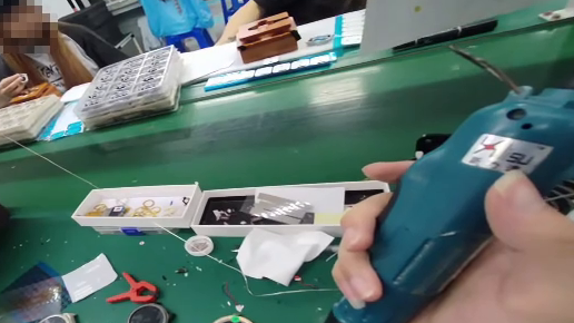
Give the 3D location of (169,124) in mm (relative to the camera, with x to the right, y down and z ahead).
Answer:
(-252, -113, 753)

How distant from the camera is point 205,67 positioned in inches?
35.77

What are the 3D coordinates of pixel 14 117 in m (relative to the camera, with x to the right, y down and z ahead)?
(-0.716, -0.177, 0.793)

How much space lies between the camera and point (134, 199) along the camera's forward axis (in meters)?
0.452

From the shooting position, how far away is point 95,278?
353mm

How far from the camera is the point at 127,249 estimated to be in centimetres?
39.3

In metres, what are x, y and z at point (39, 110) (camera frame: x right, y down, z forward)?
(-0.642, -0.196, 0.809)

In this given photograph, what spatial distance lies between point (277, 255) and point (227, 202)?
4.96 inches

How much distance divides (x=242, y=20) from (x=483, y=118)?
1.051m

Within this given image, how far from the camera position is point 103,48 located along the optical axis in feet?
3.680

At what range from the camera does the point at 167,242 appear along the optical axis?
1.313 ft

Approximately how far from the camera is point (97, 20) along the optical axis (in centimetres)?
221.8

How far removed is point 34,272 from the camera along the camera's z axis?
37.1 centimetres

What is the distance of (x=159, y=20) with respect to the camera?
2.341m
